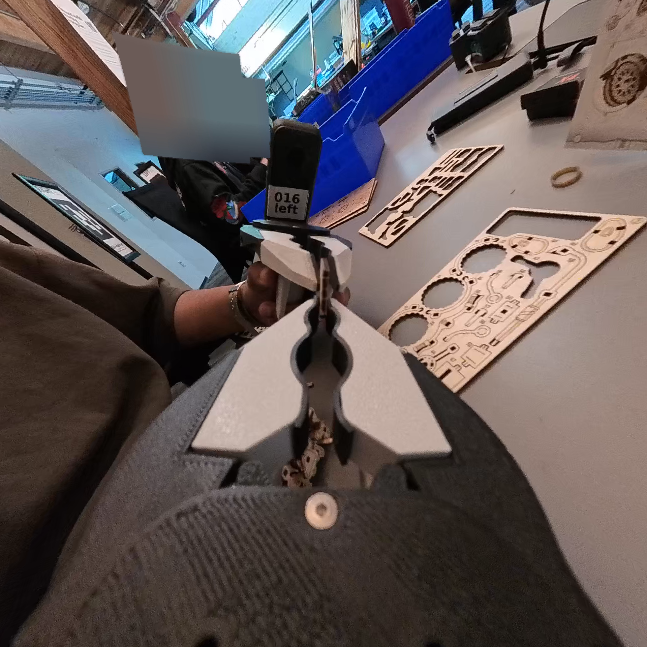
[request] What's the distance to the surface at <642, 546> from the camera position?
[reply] Approximately 9.5 centimetres.
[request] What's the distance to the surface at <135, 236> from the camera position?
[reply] Approximately 379.1 centimetres.
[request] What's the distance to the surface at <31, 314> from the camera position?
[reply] Approximately 24.8 centimetres.
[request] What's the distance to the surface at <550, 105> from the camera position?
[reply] Approximately 27.3 centimetres.
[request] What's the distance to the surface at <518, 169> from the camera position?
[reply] Approximately 26.3 centimetres.
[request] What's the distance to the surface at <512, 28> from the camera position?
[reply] Approximately 53.5 centimetres.
